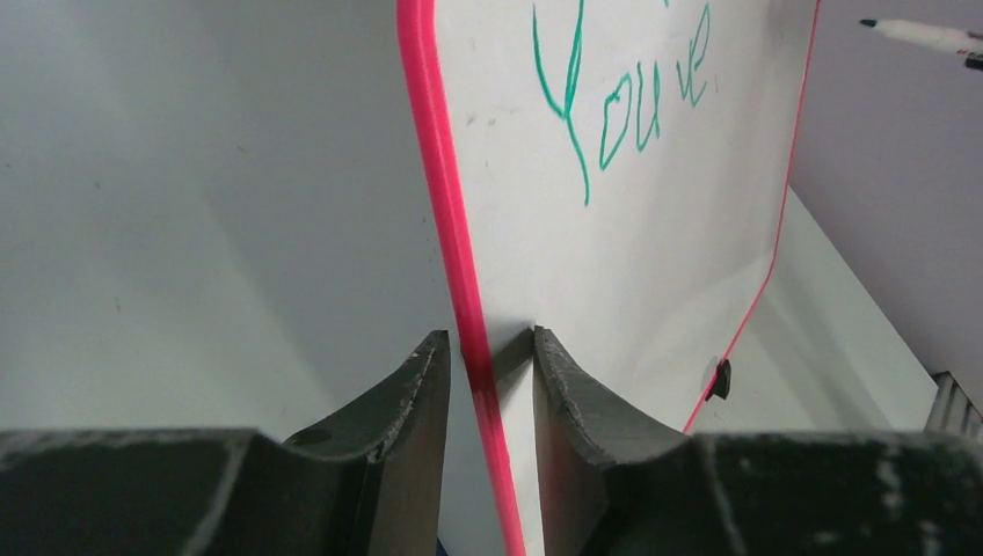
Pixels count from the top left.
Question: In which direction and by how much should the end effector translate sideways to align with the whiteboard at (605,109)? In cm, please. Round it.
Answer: right: 4 cm

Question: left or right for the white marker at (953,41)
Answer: right

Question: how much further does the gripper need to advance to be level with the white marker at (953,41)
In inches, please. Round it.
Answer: ~6 in

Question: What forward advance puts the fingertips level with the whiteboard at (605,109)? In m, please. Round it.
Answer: ~0.06 m

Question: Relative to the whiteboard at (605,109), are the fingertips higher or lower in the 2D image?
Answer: lower

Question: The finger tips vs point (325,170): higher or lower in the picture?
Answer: lower

